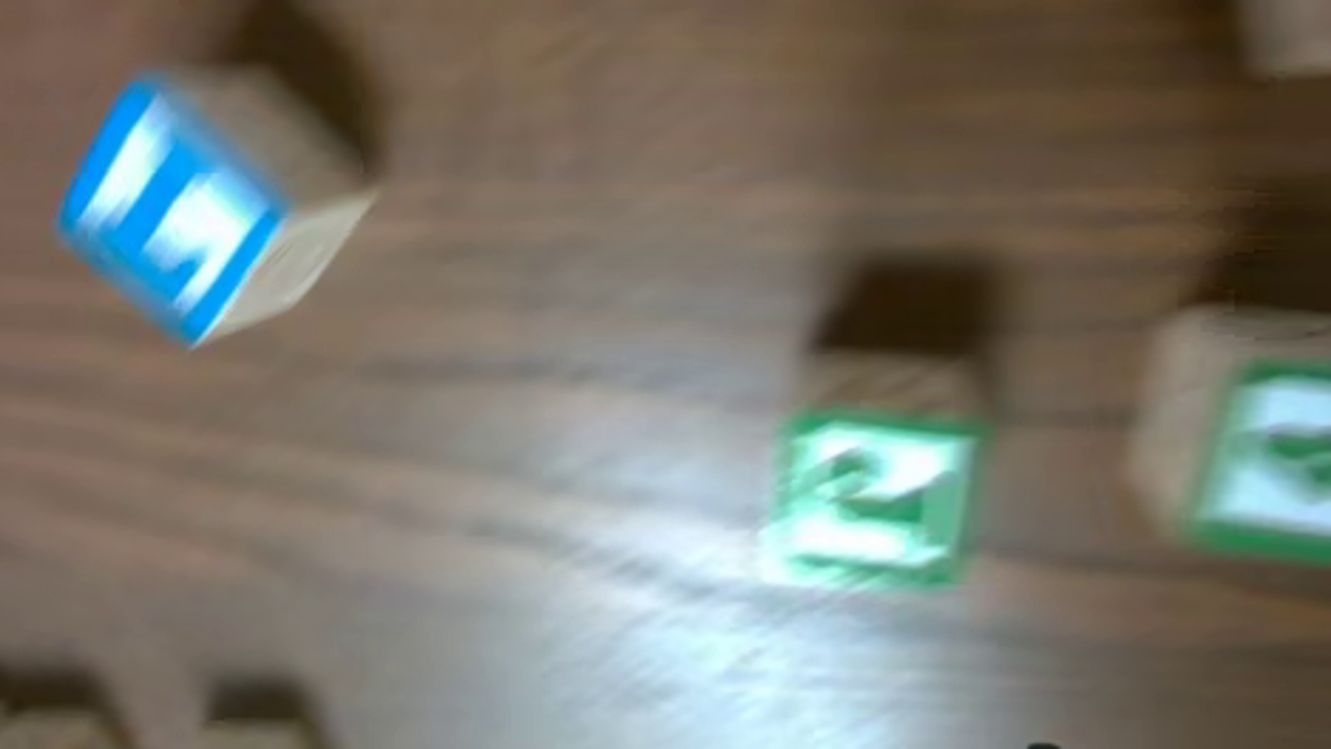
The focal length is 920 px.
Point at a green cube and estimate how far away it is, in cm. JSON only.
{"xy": [878, 472], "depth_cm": 14.4}
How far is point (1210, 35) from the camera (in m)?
0.138
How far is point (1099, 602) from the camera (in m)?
0.180
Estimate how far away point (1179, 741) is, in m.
0.191
